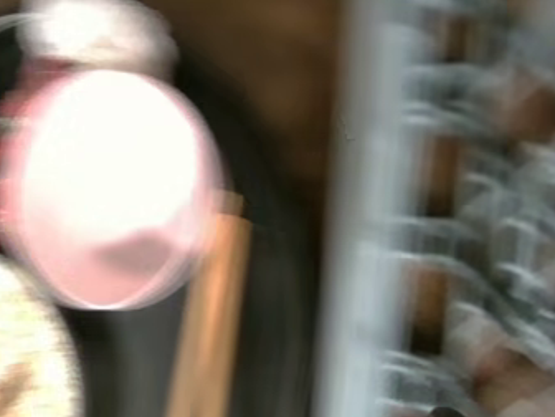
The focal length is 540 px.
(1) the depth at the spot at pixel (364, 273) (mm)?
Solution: Roughly 183 mm.
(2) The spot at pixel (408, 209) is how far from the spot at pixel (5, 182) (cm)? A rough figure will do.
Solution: Roughly 24 cm.
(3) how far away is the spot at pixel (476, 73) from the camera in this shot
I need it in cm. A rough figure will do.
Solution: Roughly 25 cm.
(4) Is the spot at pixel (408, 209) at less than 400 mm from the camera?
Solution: Yes.
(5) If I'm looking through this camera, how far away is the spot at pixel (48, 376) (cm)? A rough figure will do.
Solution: Roughly 30 cm.
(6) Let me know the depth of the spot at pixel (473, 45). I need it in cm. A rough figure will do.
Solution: Roughly 26 cm.
